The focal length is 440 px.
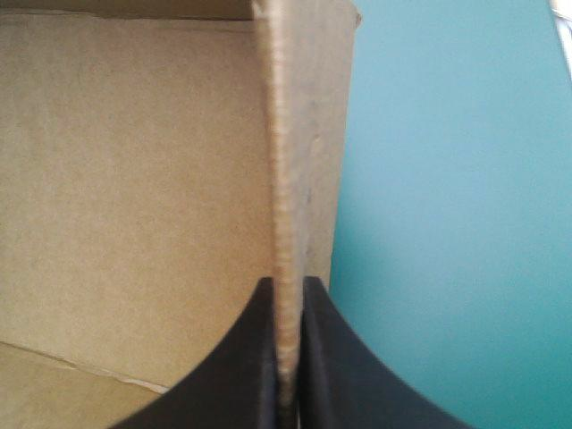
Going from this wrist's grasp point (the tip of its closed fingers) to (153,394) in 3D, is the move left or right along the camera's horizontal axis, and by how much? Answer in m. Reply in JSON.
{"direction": "left", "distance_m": 0.071}

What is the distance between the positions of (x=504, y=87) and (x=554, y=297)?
0.130 m

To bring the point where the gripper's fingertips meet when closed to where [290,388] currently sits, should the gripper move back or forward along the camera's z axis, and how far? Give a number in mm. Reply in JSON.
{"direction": "back", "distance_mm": 29}

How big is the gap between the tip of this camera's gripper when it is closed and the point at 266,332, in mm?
35

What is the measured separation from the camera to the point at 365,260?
27.9 cm

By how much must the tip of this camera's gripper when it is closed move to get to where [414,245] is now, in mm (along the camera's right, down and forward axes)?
(79, 0, 154)

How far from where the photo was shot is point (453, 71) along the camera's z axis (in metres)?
0.278

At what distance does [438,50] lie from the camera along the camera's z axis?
11.00 inches

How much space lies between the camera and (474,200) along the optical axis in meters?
0.274

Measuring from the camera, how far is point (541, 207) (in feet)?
0.883

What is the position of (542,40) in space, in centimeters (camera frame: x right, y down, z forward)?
(15.7, -9.4, 27.3)

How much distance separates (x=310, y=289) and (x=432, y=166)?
0.193m

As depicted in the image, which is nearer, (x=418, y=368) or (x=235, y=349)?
(x=235, y=349)

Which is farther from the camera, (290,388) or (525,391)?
(525,391)

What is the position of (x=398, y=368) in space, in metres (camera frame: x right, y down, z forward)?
(0.070, 0.108, 0.274)

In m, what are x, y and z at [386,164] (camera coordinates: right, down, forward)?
(0.064, -0.018, 0.280)

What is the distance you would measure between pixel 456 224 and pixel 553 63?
4.51 inches

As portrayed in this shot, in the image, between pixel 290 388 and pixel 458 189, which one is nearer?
pixel 290 388

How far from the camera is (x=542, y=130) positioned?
27.1 centimetres

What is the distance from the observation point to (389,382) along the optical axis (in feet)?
0.239

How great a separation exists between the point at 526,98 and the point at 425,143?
65 millimetres

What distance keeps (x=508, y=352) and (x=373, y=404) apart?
0.245m

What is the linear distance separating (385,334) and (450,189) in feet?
0.326

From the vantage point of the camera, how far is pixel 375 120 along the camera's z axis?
282 millimetres

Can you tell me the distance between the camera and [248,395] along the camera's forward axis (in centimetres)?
6.7
